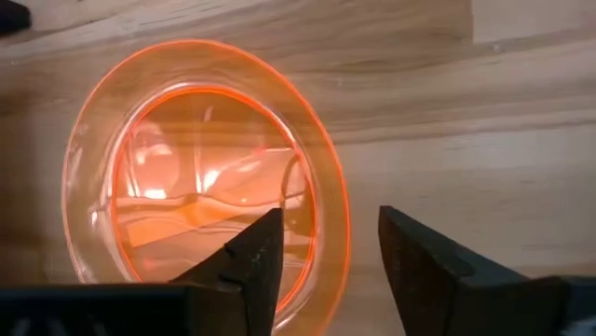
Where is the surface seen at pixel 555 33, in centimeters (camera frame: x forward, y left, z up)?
(10.3, -8.6, 4.7)

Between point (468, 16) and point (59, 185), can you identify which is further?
point (59, 185)

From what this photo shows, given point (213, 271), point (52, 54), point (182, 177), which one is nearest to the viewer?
point (213, 271)

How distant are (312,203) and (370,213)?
0.084 feet

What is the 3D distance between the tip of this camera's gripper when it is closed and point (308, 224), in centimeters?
3.1

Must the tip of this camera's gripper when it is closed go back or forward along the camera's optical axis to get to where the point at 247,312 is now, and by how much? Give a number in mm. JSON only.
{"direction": "back", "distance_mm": 47}

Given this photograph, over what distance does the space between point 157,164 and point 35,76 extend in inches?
4.24

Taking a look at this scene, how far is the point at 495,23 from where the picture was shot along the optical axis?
10.8 centimetres

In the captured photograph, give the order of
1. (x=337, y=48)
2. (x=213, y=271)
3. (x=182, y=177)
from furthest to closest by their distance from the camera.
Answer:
1. (x=182, y=177)
2. (x=337, y=48)
3. (x=213, y=271)

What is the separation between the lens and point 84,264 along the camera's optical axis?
189 mm

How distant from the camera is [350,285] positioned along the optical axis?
134 mm

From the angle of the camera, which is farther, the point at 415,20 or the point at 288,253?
the point at 288,253

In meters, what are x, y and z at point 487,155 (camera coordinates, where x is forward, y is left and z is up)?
(0.113, -0.068, 0.005)

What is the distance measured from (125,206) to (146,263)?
0.035m

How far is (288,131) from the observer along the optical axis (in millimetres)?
137

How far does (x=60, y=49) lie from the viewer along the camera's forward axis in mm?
179

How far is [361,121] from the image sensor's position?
0.126 m

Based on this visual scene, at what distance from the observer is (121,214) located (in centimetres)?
17.5

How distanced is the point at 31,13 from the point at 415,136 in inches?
9.27

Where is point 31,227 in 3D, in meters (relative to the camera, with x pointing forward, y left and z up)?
(0.201, 0.183, -0.039)

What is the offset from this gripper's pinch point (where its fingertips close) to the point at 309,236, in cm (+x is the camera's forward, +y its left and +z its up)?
(2.9, 0.8, -1.2)

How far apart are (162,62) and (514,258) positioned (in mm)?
181

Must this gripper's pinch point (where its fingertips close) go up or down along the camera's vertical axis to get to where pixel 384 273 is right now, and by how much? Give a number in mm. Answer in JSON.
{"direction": "down", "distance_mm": 26}

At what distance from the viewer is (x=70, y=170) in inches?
7.28

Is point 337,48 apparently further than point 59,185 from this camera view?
No

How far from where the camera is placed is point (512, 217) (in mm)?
112

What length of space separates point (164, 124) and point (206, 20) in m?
0.057
